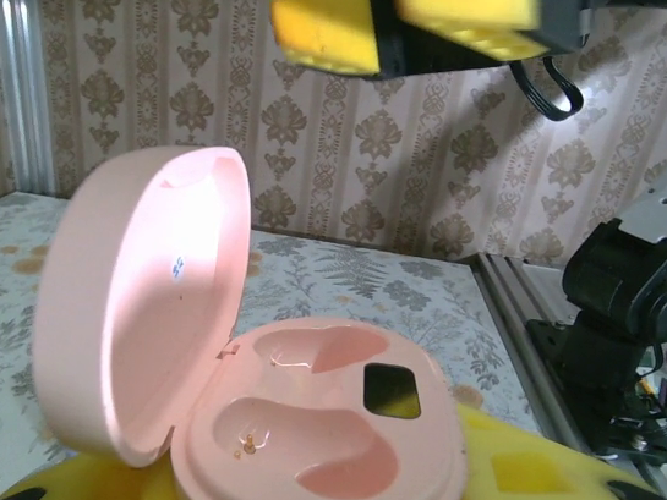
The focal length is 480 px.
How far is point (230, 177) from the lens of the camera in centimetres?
8.9

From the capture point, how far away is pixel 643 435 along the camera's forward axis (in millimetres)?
401

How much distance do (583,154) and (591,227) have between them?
0.115 m

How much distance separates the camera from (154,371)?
0.070 meters

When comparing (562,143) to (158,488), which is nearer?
(158,488)

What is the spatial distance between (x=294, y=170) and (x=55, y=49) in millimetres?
397

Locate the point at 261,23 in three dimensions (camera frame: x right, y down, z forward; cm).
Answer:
(-10.1, -31.4, 65.9)

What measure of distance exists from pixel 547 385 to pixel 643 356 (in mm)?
96

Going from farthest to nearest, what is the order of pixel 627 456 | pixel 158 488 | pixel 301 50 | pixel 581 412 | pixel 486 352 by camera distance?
pixel 486 352 → pixel 581 412 → pixel 627 456 → pixel 301 50 → pixel 158 488

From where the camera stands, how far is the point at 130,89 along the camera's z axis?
707 millimetres

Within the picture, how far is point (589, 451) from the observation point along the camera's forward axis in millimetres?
387

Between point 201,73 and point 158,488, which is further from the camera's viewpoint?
point 201,73

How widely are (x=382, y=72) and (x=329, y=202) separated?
529 millimetres

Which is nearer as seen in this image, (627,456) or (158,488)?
(158,488)

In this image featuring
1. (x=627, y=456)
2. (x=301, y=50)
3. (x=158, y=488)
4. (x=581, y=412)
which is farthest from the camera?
(x=581, y=412)

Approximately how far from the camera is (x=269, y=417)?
0.066 meters

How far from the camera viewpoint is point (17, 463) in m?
0.293

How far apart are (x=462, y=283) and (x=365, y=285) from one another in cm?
14.3

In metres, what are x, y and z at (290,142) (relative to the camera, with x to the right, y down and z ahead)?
(-0.065, -0.162, 0.718)

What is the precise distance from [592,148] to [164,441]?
759mm

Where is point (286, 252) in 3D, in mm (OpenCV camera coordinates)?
(-65, 4, 659)

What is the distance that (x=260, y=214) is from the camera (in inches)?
30.16

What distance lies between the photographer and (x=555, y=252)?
754 millimetres
